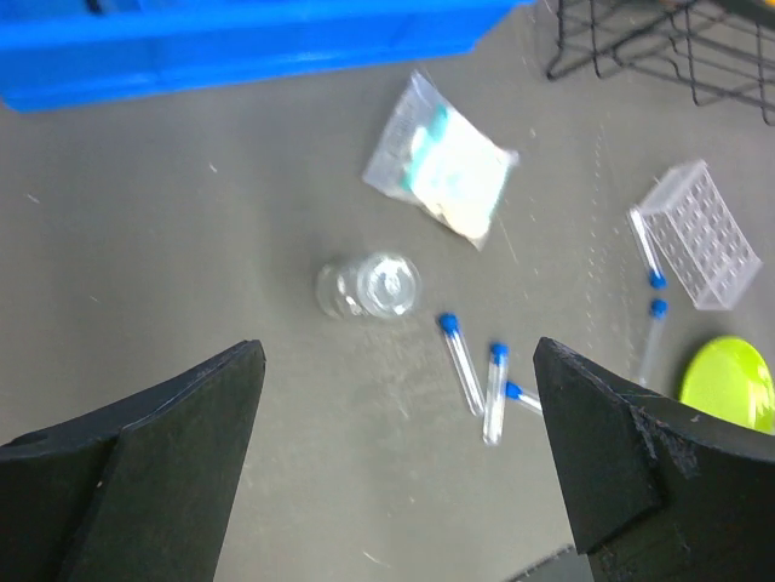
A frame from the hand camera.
[request] With respect to the gripper, is the blue plastic bin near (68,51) located on the left or on the right?
[reply] left
[request] Moving forward 300mm along where it's aimed, does the hand stay short of the blue plastic bin? True or false?
[reply] false
